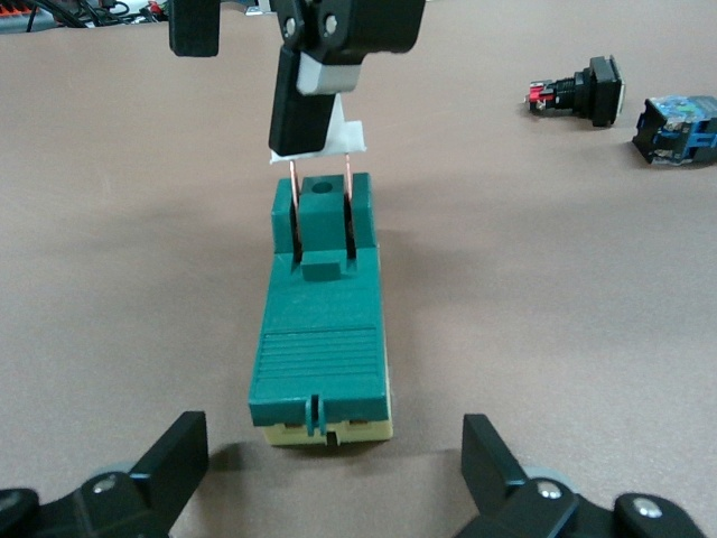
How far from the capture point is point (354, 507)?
0.445 feet

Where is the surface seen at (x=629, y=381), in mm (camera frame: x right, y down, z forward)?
(101, 41, 163)

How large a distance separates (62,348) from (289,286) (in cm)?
11.0

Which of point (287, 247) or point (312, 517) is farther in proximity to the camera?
point (287, 247)

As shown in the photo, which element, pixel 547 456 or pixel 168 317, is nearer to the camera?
pixel 547 456

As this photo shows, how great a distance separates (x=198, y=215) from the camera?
25.7 centimetres

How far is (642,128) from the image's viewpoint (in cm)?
28.3

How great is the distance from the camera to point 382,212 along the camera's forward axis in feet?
0.824

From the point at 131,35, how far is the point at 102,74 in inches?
5.98

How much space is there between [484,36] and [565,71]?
12.9cm

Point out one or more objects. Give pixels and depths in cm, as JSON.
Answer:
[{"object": "white handle", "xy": [343, 138], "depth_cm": 18.3}]

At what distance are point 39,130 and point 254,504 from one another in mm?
378

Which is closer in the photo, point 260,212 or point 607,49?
point 260,212

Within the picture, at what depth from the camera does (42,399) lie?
0.558 feet

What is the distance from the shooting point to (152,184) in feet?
0.942

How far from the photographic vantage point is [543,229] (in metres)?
0.232

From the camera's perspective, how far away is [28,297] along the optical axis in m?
0.213

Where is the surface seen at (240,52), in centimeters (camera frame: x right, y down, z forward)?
(-13.8, -25.1, 48.8)
